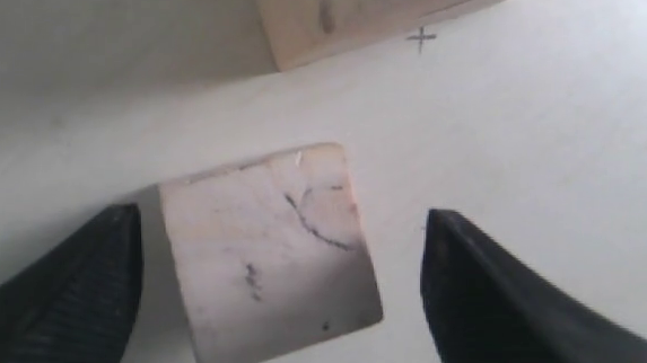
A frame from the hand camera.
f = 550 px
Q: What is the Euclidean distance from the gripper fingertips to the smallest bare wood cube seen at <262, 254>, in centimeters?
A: Close to 0.9 centimeters.
